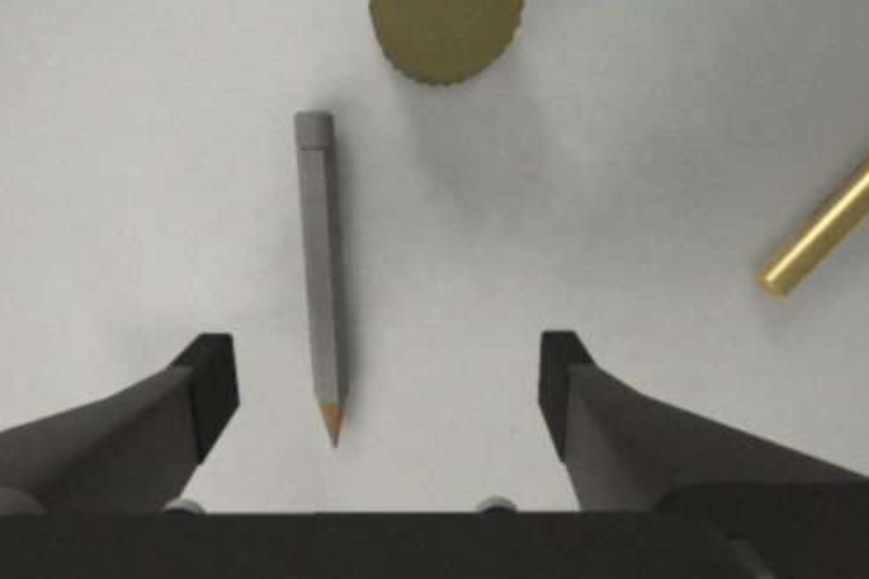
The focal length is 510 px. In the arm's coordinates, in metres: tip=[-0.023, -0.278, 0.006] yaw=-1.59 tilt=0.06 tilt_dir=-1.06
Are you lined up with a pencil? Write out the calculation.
Pencil: at (322, 264)
Going straight down, the gripper lands at: (389, 326)
Error right in the image: about -0.016 m
Error up in the image: about 0.022 m
Image right, in the arm's axes = (cos(yaw), sin(yaw)) = (cos(-1.59), sin(-1.59)) = (-0.019, -1.000)
Image up, in the arm's axes = (-sin(yaw), cos(yaw)) = (1.000, -0.019)
Move = error right * image right + error up * image up = -0.016 * (-0.019, -1.000) + 0.022 * (1.000, -0.019) = (0.022, 0.016) m
Goal = tip + move = (-0.023, -0.278) + (0.022, 0.016) = (-0.001, -0.262) m
Length of the move = sqrt(0.022^2 + 0.016^2) = 0.027 m
Lined up (within 0.02 m)? 0.027 >= 0.02, so no
